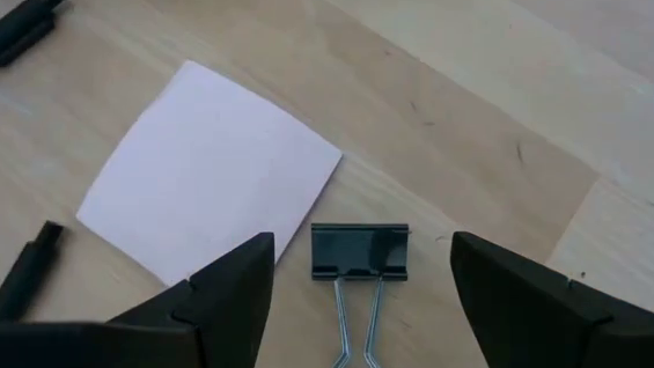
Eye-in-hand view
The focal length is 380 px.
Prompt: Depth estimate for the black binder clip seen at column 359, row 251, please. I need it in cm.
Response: roughly 12.6 cm

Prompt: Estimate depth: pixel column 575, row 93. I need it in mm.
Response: roughly 144 mm

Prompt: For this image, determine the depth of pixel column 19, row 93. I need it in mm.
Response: roughly 156 mm

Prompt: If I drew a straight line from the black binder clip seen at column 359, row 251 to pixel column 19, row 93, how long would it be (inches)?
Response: roughly 6.2 in

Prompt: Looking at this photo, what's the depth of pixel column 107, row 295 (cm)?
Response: roughly 13.4 cm

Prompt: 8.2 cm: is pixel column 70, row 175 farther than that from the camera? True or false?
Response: true

